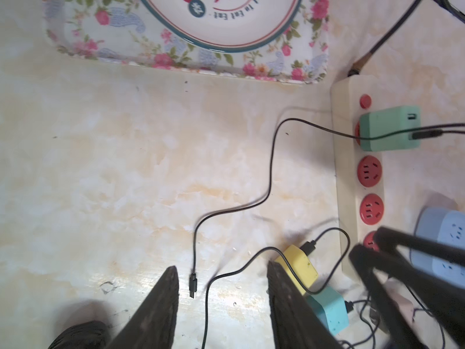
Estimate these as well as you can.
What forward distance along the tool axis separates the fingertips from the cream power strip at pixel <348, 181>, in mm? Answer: About 153 mm
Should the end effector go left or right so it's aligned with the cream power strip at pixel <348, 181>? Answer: Right
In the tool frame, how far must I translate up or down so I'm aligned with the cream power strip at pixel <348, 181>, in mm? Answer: Down: 38 mm
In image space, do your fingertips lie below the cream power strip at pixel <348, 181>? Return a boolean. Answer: True
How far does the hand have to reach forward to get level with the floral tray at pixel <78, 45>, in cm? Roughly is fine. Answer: About 16 cm
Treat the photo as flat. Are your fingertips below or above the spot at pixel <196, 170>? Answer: Below
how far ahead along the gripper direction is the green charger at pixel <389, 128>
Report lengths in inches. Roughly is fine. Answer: About 5 in
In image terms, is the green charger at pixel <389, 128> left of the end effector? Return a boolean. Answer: False
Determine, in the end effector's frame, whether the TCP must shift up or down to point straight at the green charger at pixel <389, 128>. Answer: Up
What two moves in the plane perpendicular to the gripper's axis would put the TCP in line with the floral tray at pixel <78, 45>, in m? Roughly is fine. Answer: Left: 0.14 m, up: 0.10 m
